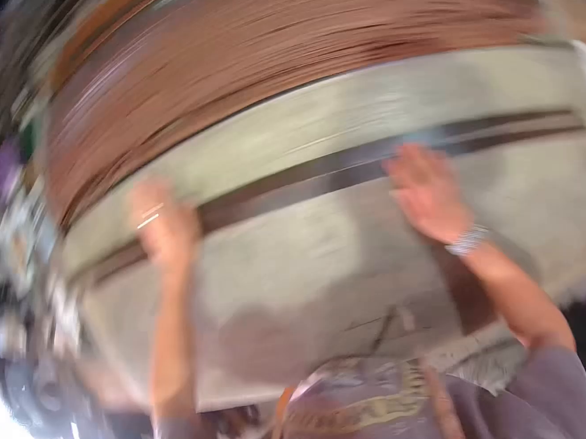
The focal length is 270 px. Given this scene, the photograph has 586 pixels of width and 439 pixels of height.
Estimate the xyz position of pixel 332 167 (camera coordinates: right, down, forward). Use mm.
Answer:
(66, -90, 459)

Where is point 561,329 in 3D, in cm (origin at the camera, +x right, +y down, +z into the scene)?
(34.2, 14.2, 20.1)

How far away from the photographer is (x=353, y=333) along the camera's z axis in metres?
0.479

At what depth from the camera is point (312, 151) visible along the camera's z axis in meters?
0.454

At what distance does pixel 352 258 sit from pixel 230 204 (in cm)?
23.4

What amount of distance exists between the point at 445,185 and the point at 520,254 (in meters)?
0.224

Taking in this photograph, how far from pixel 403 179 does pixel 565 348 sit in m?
0.353

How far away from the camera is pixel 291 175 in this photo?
46.8cm

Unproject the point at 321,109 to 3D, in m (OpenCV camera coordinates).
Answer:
(0.041, -0.188, 0.439)

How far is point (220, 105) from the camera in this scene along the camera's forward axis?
44.0 cm

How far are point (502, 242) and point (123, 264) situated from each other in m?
0.743

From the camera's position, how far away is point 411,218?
41.0 cm

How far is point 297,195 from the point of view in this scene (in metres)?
0.470

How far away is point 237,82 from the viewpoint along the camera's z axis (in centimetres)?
42.3

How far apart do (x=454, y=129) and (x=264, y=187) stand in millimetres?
353

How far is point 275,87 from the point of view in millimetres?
433

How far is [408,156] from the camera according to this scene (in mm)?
407

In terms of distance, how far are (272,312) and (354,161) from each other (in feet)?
1.022
